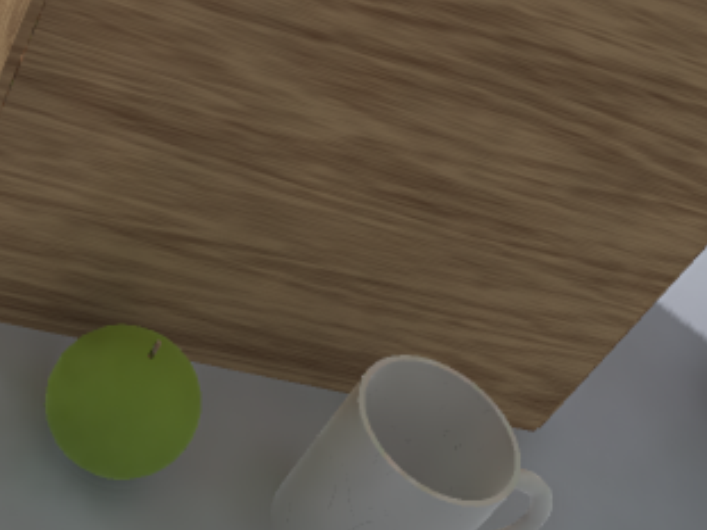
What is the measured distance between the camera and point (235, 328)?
67.8 centimetres

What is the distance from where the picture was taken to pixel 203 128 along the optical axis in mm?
582

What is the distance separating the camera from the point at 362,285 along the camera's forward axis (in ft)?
2.20

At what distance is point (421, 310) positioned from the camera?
0.69 metres

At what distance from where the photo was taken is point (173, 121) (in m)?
0.58

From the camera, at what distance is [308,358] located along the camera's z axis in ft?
2.31
